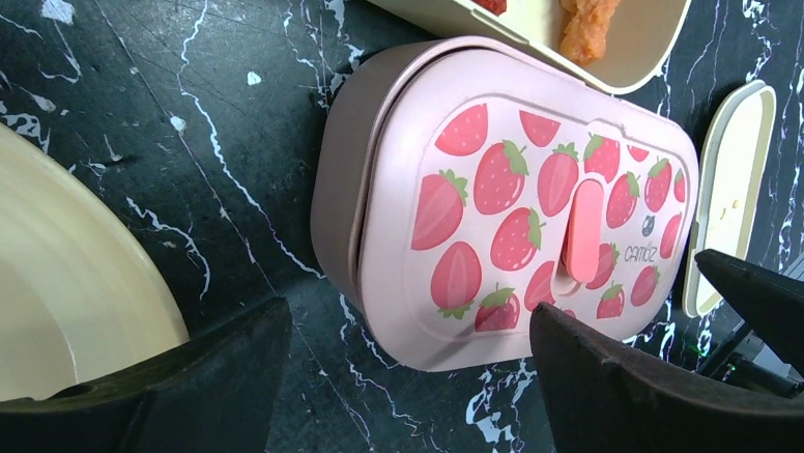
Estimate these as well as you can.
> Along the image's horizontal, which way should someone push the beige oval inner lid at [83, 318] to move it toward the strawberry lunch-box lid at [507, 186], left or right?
right
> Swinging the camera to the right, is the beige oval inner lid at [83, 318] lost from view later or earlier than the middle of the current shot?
earlier
